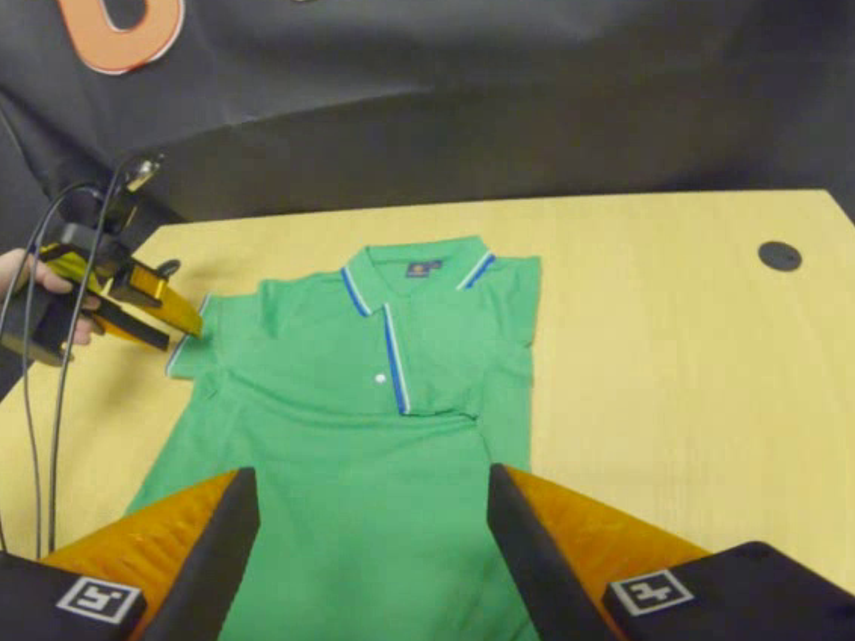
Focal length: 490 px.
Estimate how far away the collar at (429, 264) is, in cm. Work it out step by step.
True size ≈ 17.4 cm
Edge pixels: (346, 287), (489, 248)
Size in the image = √((489 − 346)² + (287 − 248)²) = 148 px
Depth = focal length × true size ÷ size in the image = 490 × 17.4 ÷ 148 = 57.6 cm
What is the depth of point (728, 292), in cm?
38.4
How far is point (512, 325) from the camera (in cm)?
43.3
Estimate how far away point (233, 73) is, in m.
0.619
